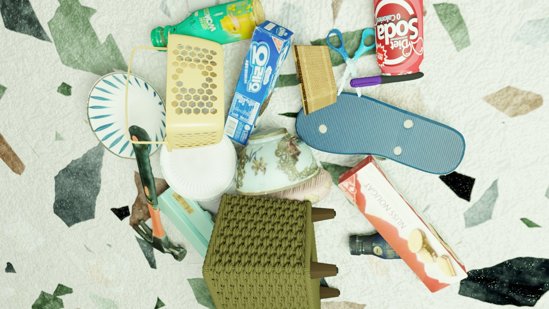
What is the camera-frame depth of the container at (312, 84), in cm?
68.2
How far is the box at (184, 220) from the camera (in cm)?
84.6
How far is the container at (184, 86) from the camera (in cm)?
68.8
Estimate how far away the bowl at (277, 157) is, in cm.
71.9
